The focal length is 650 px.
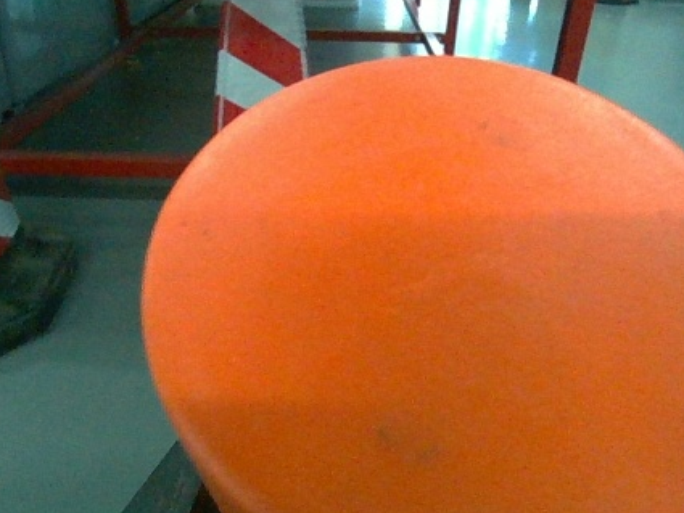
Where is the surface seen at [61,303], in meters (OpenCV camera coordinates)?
(-0.495, 0.082, 1.130)

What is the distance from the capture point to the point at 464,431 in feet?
0.22

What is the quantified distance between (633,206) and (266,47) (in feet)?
2.97

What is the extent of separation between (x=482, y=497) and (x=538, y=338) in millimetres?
18

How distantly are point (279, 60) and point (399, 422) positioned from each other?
919mm

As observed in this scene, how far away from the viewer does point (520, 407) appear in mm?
68

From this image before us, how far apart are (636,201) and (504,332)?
0.02 metres

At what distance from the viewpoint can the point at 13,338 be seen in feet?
3.26

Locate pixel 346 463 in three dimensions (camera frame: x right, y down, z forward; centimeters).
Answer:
(0.0, 2.2, 6.7)

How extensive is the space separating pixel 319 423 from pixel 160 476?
0.02m

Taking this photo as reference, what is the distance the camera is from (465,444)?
0.219 ft

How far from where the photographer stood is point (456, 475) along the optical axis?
0.218 feet

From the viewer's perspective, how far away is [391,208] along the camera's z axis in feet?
0.26

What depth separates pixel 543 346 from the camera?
71mm

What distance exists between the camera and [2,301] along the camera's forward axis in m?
1.01

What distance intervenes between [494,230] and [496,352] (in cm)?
1.5

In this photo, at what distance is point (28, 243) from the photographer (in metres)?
1.17

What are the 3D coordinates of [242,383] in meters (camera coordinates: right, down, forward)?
(-0.011, 0.014, 0.069)
